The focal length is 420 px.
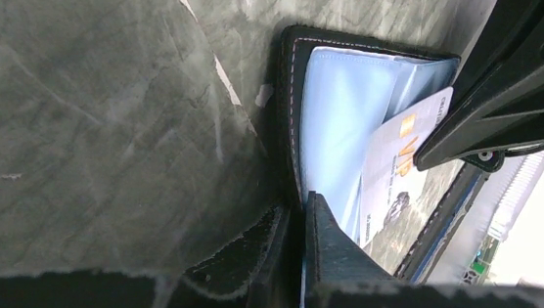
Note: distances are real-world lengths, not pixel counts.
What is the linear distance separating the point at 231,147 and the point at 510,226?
0.764 m

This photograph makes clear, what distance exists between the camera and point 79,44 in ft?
0.264

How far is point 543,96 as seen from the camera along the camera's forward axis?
18.9 cm

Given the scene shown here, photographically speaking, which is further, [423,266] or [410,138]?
[423,266]

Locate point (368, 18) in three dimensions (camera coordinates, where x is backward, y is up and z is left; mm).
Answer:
(-149, 49, -35)

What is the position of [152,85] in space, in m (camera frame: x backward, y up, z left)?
(-0.095, 0.015, 0.026)

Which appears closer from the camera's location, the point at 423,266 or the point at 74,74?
the point at 74,74

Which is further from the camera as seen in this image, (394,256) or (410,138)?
(394,256)

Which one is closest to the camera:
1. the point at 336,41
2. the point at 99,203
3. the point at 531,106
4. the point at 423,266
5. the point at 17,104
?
the point at 17,104

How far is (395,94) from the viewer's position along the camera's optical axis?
0.174 metres

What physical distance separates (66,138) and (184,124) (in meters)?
0.028

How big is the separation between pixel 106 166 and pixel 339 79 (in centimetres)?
7.9

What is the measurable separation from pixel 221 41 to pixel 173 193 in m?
0.041

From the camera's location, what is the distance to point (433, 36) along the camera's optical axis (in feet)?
0.657

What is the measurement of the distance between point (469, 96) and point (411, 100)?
0.092ft

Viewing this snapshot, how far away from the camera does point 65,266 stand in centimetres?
9.8

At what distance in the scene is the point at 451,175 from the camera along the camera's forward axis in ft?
1.150

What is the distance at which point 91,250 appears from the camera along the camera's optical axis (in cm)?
10.2

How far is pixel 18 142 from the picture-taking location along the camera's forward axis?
80 millimetres

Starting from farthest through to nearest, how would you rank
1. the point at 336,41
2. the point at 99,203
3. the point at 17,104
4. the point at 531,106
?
1. the point at 531,106
2. the point at 336,41
3. the point at 99,203
4. the point at 17,104

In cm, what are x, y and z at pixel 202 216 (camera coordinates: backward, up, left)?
(-12.6, -1.8, 2.0)

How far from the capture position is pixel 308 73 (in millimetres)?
128
